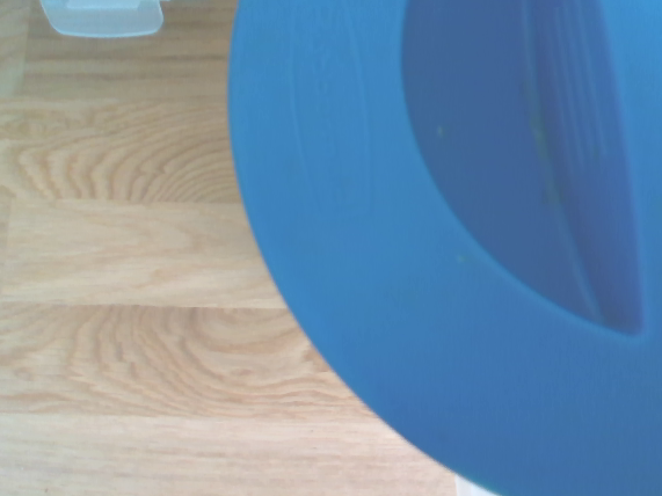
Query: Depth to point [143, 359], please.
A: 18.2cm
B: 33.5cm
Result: B
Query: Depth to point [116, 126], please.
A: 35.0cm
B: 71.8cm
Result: A
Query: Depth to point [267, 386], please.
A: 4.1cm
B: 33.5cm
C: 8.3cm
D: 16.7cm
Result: B
